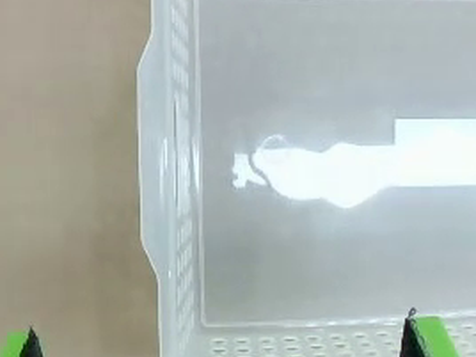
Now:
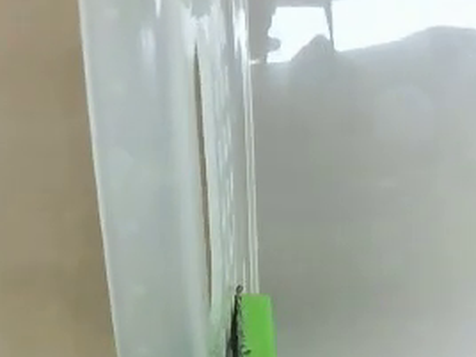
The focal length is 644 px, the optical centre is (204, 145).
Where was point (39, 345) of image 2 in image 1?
[98, 271]
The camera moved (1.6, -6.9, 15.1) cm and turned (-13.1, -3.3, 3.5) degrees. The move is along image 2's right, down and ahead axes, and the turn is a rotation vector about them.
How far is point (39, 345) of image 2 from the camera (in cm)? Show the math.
Match in image 1: (98, 271)
Lens distortion: too large to triangulate
Depth ≈ 18.5 cm
